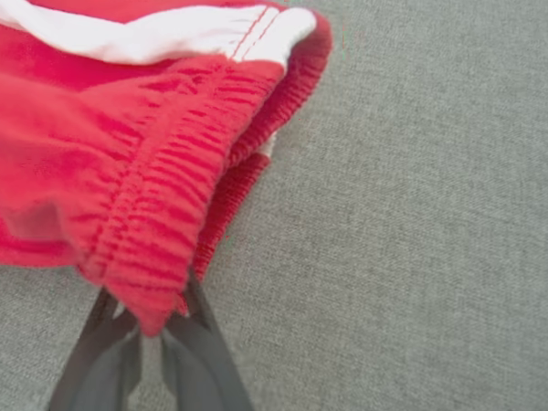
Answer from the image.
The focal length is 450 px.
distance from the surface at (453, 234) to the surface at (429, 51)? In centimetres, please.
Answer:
8.7 centimeters
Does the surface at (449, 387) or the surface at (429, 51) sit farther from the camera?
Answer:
the surface at (429, 51)
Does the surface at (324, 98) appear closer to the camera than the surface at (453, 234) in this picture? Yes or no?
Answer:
no
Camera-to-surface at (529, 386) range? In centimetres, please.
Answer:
13.8 centimeters
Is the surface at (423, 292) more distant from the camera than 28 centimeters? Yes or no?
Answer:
no
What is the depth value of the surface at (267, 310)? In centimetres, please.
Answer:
13.8 centimeters
